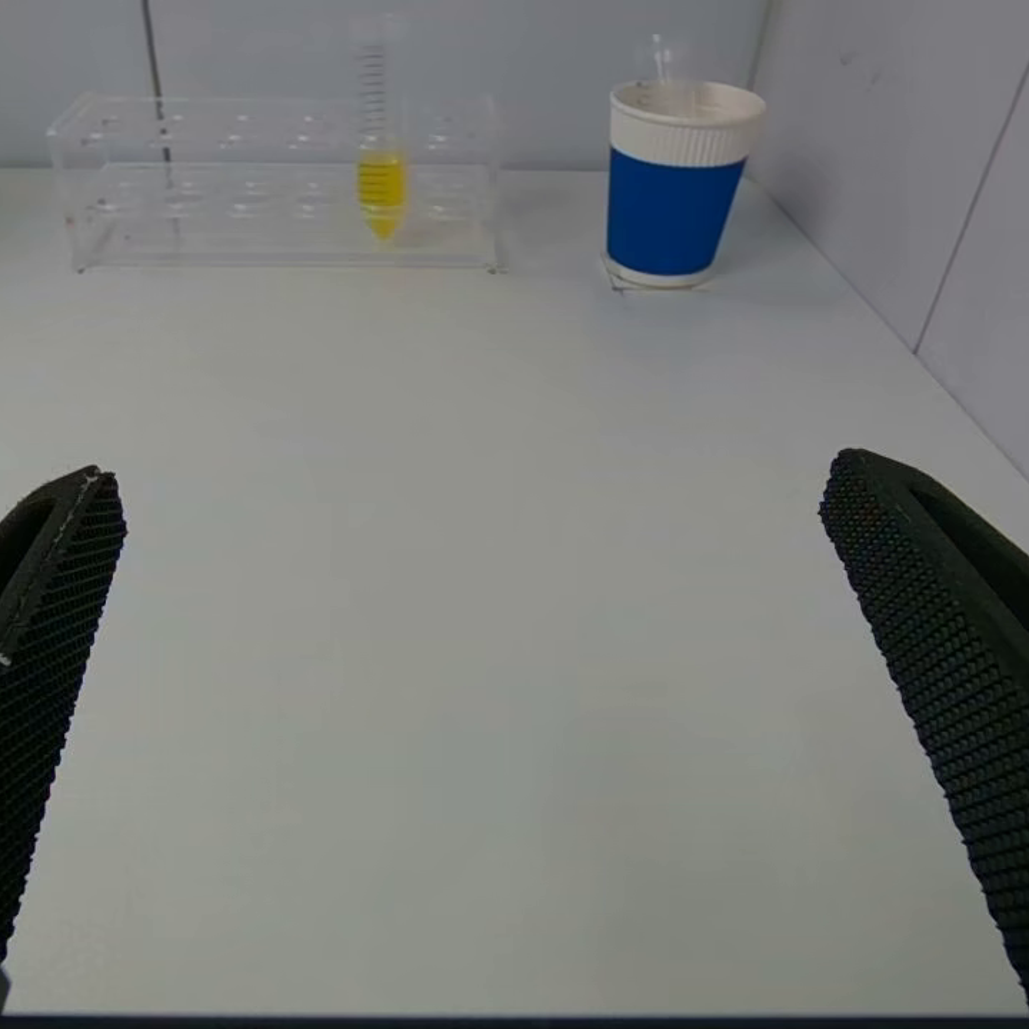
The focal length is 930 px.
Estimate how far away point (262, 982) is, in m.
0.21
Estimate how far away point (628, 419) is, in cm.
40.0
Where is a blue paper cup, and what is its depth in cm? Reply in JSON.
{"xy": [683, 123], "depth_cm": 44.1}
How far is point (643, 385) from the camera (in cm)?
42.2
